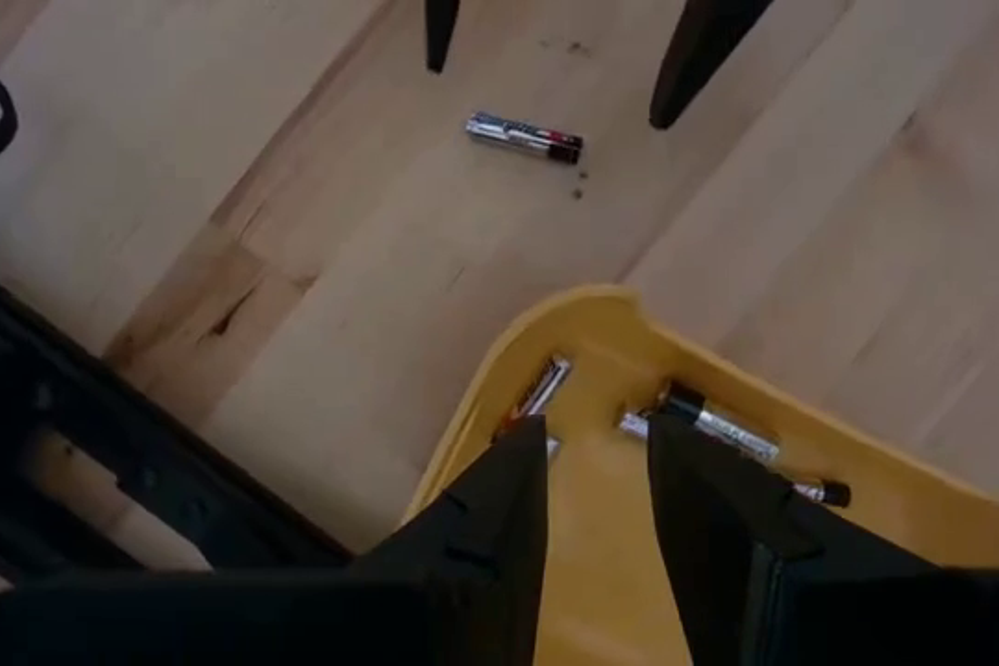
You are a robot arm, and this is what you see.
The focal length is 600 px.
The in-plane displacement between the gripper axis and the silver-and-black battery seen at [557, 147] amounts to 0.2cm left and 4.6cm up.
The gap from the gripper tips to the yellow tray seen at [607, 611] is around 16.2cm.
Looking down the gripper's axis, the fingertips are behind the silver-and-black battery seen at [557, 147] by 14.1cm.
